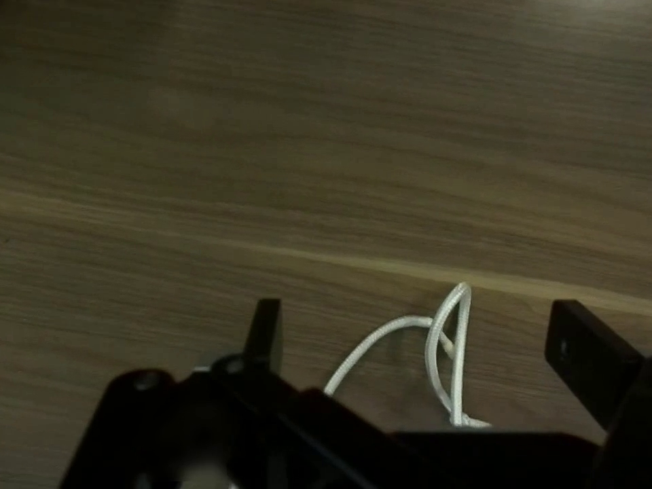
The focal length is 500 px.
Query: Please report the distance between the lens and pixel <12, 146>. (Unit: centimeters)
Result: 29.1 cm
Query: Measure the straight-line distance from pixel <12, 146> to pixel <358, 151>. (Unit: centimeters)
Result: 20.4 cm
Query: Pixel <371, 187> is how far from the camera? (Unit: centimeters)
Result: 30.6 cm
Query: Give the depth of pixel <540, 285> relative to the camera. (Unit: centimeters)
Result: 32.6 cm
Query: What's the camera depth reading for pixel <163, 314>? (Unit: centimeters)
Result: 32.0 cm
Query: What's the distance to pixel <623, 210> from the camera position? (Unit: centimeters)
Result: 31.5 cm
Query: What's the as-the-crow-flies distance from pixel <540, 285> to pixel <371, 187>? (Unit: centimeters)
Result: 12.9 cm
